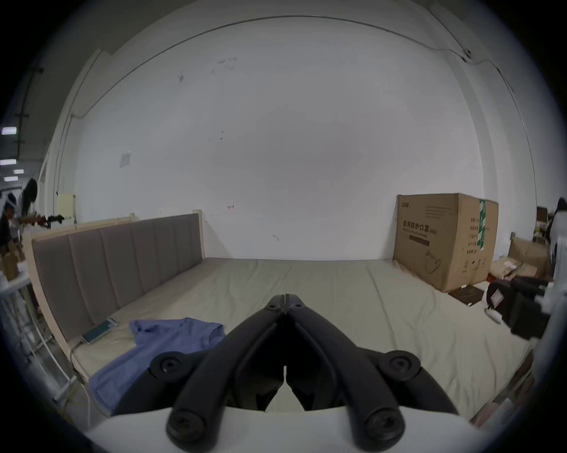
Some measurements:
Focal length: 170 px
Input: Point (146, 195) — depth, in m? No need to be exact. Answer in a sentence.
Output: It's about 1.22 m away.
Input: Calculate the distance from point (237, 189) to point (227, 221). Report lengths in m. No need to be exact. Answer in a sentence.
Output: The distance is about 0.25 m.
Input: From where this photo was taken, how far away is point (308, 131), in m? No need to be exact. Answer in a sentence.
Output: It's about 1.06 m away.
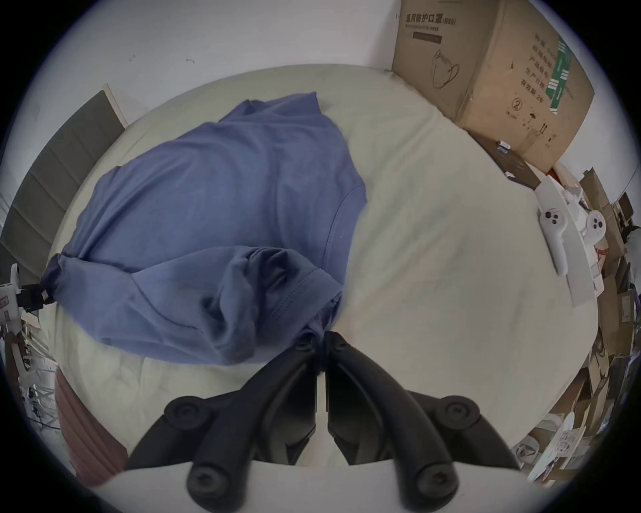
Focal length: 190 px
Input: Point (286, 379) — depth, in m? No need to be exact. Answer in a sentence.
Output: It's about 0.06 m away.
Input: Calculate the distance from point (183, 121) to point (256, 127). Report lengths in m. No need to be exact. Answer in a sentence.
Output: The distance is about 0.30 m.
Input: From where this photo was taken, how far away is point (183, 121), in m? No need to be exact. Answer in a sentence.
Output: It's about 0.31 m away.
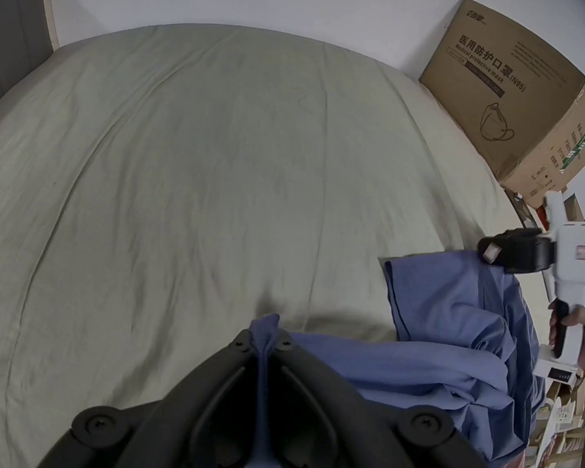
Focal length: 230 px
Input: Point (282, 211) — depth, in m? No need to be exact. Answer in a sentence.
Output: It's about 0.22 m away.
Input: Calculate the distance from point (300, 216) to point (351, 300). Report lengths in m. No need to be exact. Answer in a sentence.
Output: The distance is about 0.09 m.
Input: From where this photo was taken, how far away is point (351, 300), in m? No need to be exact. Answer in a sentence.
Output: It's about 0.19 m away.
